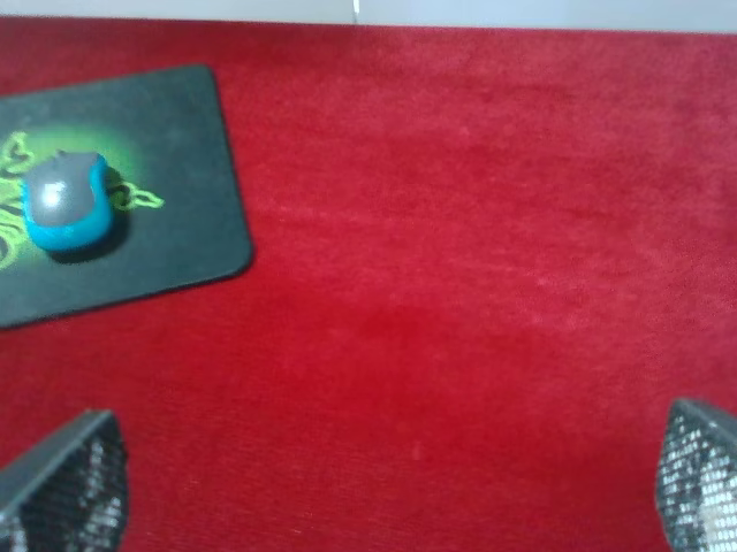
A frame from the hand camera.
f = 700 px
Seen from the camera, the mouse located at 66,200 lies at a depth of 0.467 m.
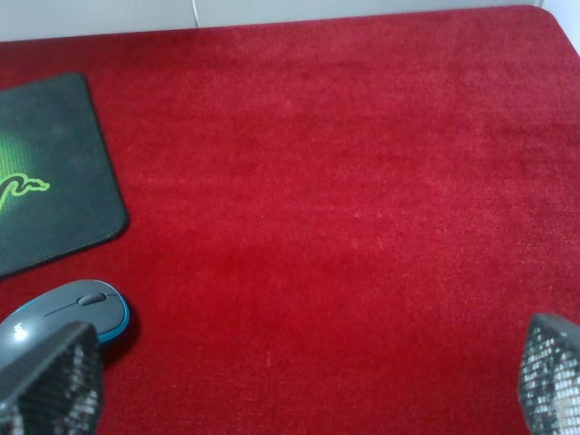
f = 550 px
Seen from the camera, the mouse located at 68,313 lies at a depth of 0.380 m.
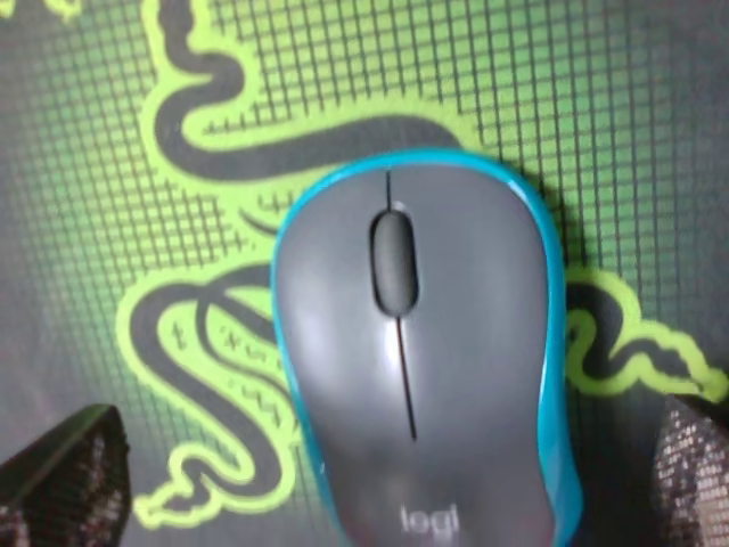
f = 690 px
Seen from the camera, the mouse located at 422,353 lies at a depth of 0.128 m.
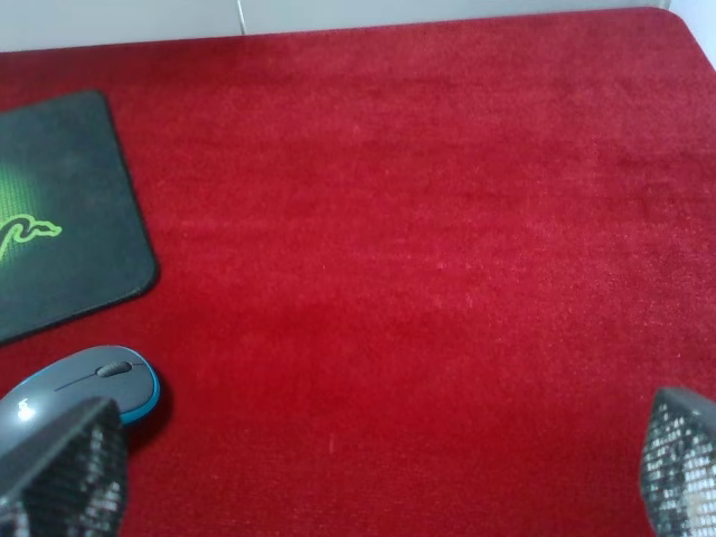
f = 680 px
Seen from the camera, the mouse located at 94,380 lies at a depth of 0.385 m.
